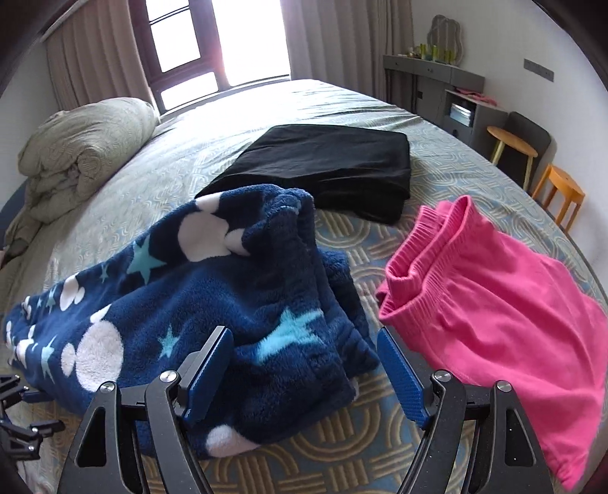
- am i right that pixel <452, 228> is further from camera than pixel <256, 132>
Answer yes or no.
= No.
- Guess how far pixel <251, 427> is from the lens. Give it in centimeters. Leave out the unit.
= 10.1
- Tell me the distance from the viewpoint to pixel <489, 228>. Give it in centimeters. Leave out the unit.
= 17.3
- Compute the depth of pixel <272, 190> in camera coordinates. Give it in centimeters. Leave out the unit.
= 17.2
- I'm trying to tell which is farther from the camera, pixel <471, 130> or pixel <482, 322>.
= pixel <471, 130>
